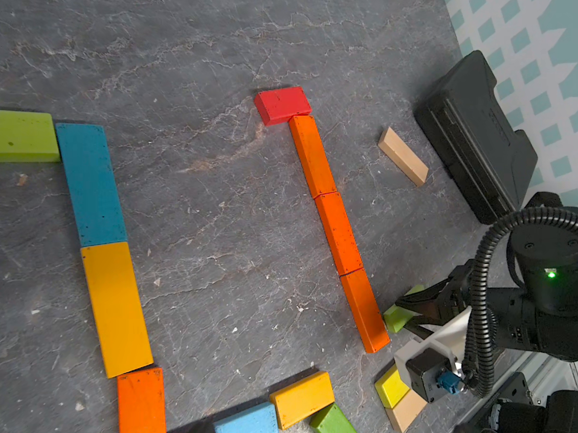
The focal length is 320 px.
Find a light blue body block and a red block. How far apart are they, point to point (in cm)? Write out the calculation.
Light blue body block: at (83, 142), depth ≈ 24.3 cm
Red block: at (281, 104), depth ≈ 35.6 cm
Gap across the image ≈ 15.4 cm
Depth gap = 35.6 - 24.3 = 11.3 cm
Total distance = √(gap across the image² + depth gap²) = √(15.4² + 11.3²) = 19.1 cm
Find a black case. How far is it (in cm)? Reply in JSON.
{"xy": [488, 156], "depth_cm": 50.6}
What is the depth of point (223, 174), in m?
0.316
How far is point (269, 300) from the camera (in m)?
0.317
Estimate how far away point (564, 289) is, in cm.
22.7
